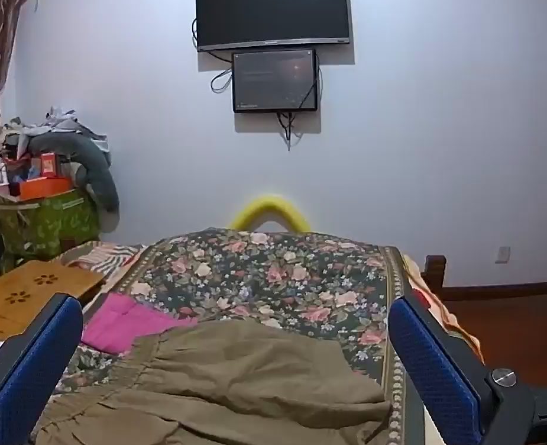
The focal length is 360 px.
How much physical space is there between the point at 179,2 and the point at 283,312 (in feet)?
5.360

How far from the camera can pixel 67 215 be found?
1.645 metres

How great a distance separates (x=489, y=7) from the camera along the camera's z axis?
1368 mm

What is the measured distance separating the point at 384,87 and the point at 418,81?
0.590 feet

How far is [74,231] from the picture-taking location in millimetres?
1694

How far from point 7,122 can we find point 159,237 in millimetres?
1296

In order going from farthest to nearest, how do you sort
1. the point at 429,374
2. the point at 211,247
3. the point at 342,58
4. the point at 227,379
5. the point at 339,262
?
the point at 342,58 > the point at 211,247 > the point at 339,262 > the point at 227,379 > the point at 429,374

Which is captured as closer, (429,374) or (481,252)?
(429,374)

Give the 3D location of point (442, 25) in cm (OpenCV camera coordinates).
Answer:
(84.7, -92.1, 144.2)

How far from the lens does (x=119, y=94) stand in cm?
176.6

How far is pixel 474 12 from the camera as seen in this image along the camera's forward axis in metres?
1.392

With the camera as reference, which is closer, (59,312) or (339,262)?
(59,312)

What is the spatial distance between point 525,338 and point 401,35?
1.561 m

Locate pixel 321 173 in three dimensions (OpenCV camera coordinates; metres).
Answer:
(0.231, -0.231, 1.728)

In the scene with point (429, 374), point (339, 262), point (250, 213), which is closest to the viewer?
point (429, 374)

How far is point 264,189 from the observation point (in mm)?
1792

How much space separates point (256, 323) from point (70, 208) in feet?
4.791

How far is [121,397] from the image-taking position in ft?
1.248

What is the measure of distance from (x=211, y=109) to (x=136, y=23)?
65.6 centimetres

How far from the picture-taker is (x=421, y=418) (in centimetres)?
38.6

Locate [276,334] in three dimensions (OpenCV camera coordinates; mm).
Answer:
(7, 189, 600)

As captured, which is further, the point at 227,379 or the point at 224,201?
the point at 224,201

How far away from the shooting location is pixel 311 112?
165.7 centimetres
